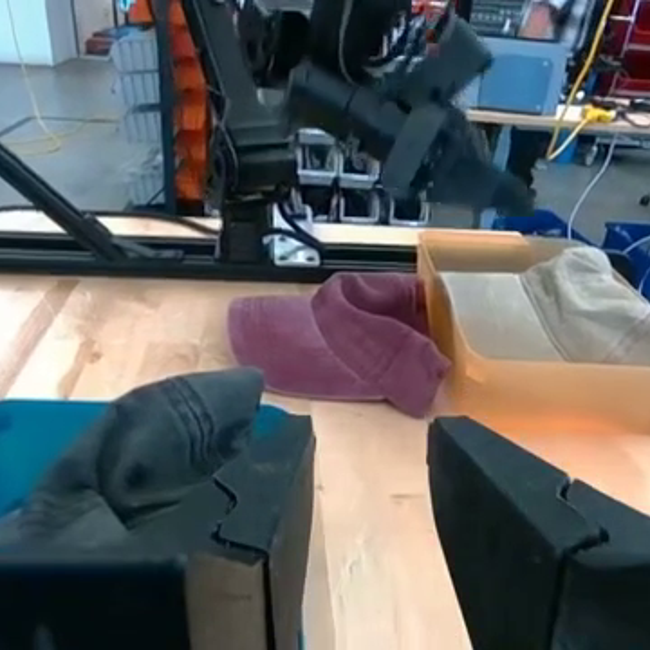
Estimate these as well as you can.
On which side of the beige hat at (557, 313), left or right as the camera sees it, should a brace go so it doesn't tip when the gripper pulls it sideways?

left

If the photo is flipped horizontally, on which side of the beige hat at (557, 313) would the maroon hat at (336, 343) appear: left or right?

right

